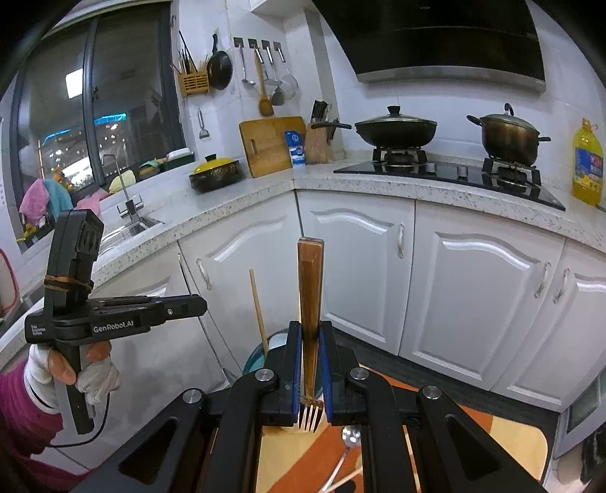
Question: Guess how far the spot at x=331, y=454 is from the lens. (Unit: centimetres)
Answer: About 27.2 centimetres.

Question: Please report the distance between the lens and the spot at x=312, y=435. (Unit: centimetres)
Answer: About 30.6 centimetres.

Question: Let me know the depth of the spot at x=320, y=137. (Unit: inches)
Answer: About 39.9 inches.

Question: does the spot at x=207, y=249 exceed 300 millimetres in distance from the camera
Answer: Yes.

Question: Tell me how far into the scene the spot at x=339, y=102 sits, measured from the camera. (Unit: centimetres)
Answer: About 104.9 centimetres.

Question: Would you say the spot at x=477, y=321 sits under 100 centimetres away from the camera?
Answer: Yes.

